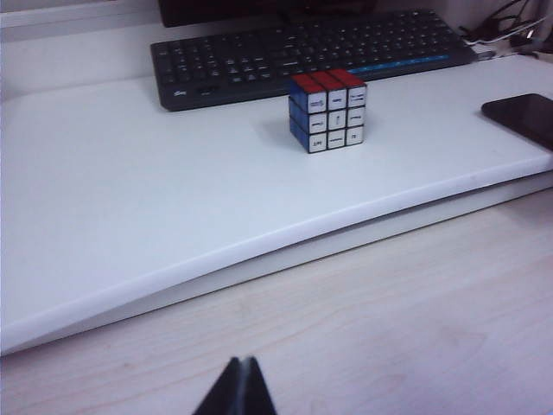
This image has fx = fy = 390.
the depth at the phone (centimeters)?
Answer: 38.6 centimeters
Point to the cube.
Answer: 328,111
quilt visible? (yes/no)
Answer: no
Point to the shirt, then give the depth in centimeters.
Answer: I'd need a view that shows the shirt, and this one doesn't.
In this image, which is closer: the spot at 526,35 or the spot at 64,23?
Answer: the spot at 64,23
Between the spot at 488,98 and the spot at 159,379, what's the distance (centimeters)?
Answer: 43.5 centimeters
